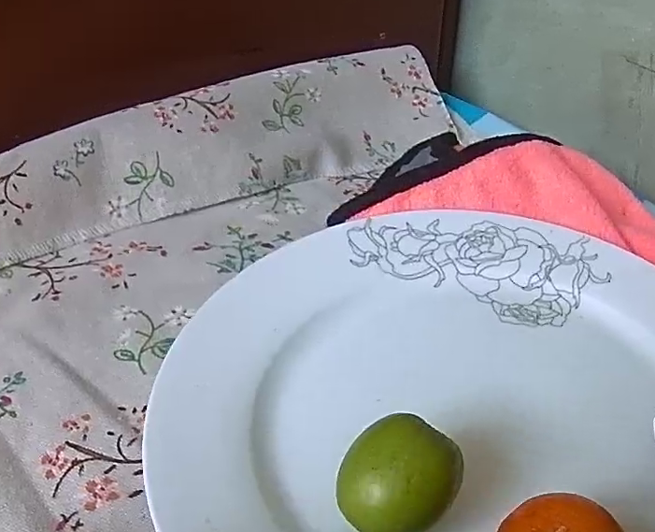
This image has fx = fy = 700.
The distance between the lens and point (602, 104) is 39.0cm.
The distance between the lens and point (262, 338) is 22.4cm.
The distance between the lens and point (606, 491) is 18.1cm.
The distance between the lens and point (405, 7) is 42.2cm.
